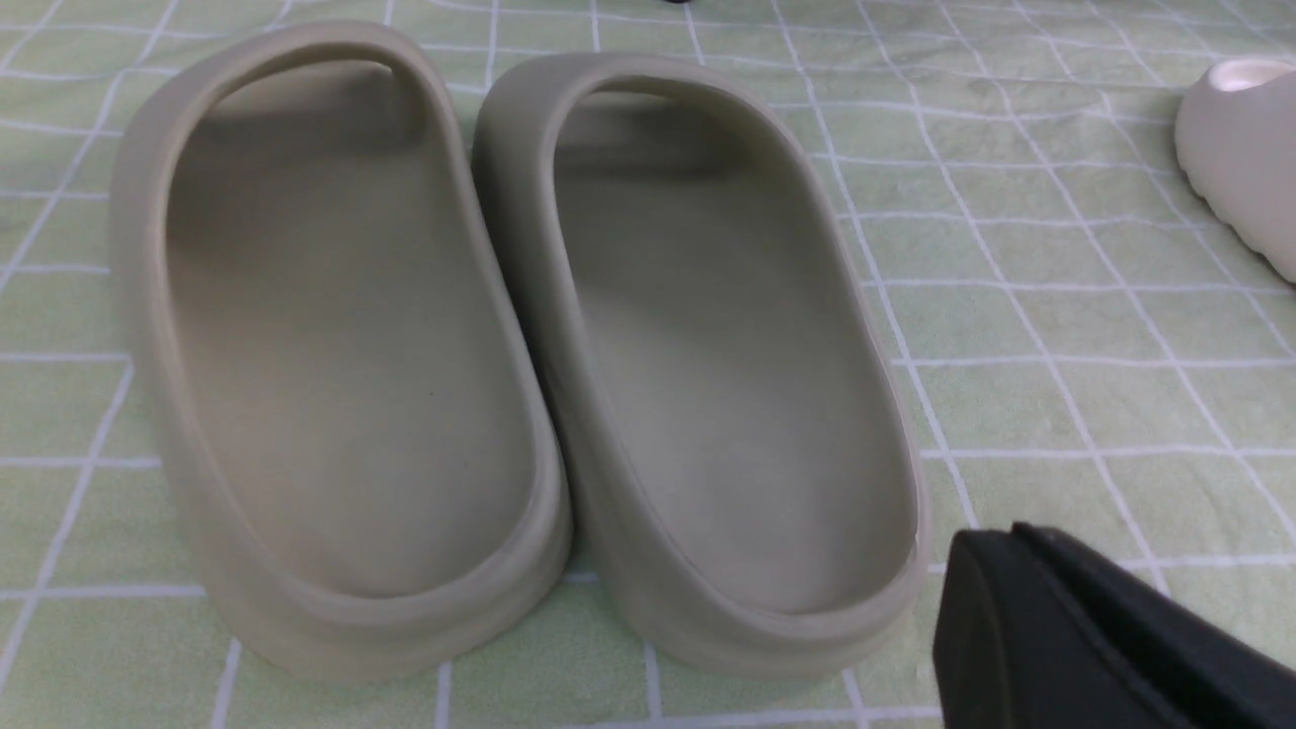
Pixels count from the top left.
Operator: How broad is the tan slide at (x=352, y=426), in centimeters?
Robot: approx. 8.9 centimeters
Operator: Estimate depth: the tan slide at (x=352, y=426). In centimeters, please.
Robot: approx. 23.9 centimeters
